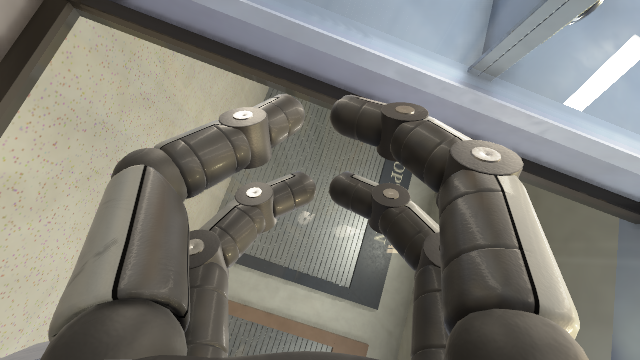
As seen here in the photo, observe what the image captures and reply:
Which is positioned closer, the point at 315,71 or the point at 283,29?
the point at 283,29

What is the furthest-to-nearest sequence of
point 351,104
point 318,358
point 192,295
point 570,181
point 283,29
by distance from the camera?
1. point 570,181
2. point 283,29
3. point 351,104
4. point 192,295
5. point 318,358

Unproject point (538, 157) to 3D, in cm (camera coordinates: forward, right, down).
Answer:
(128.3, 92.7, -9.5)

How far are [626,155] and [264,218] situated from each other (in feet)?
1.897

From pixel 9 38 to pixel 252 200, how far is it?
5.105ft

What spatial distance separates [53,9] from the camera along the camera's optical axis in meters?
1.164

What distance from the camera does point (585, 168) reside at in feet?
4.100

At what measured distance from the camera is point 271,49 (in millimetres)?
1162

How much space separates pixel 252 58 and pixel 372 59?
932mm

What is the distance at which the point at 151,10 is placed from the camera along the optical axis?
116.9 centimetres

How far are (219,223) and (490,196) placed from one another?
88 millimetres

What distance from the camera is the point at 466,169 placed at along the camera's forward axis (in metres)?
0.075

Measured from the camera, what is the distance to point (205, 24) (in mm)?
1145

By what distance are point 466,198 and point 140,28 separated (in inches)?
58.55

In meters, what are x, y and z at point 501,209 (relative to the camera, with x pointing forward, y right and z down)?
(0.060, 0.036, 0.006)

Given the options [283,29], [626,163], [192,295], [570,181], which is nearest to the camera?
[192,295]

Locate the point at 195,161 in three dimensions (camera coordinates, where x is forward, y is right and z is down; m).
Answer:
(0.084, -0.035, -0.005)

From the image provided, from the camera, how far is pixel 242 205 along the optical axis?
0.121 meters

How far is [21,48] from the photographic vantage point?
111.4cm

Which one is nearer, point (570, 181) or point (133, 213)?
point (133, 213)

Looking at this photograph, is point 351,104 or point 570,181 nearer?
point 351,104

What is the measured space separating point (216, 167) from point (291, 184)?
1.88 inches

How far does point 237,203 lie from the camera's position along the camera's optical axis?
0.122 meters
